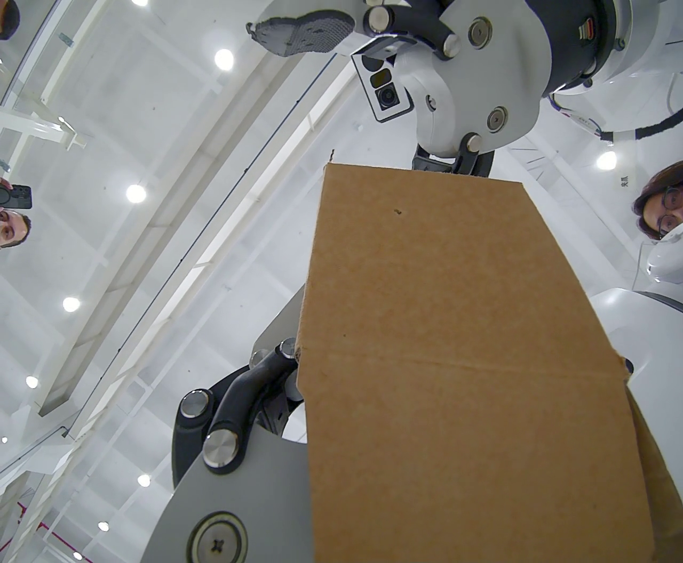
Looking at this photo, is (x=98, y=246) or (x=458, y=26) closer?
(x=458, y=26)

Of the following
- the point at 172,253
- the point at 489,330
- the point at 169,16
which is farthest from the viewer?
the point at 172,253

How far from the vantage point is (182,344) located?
4396 millimetres

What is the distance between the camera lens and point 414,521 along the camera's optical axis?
4.1cm

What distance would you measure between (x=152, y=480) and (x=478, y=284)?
6.927 m

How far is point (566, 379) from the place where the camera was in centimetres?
5.1

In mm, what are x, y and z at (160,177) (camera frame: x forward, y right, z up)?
(3311, -2230, 1242)

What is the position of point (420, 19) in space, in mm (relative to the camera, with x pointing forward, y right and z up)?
(88, 34, 94)

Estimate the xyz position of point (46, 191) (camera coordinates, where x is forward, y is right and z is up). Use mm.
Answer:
(3342, -3974, 1136)

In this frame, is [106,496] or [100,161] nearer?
[100,161]

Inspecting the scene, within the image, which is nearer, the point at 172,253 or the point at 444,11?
the point at 444,11

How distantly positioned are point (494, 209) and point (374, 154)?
3.877 metres

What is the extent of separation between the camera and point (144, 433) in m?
4.622

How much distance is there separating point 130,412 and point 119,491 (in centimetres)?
178.2

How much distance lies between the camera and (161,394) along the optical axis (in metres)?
4.575

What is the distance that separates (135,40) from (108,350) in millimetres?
4742

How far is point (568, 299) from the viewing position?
6.2 cm

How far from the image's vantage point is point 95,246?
3.631m

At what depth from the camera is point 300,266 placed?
4.091 metres

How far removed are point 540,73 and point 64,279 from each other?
557.9cm

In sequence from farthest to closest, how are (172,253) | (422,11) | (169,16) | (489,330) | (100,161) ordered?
(172,253) > (100,161) > (169,16) > (422,11) > (489,330)

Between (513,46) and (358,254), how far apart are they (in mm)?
118

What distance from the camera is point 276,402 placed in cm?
7.9
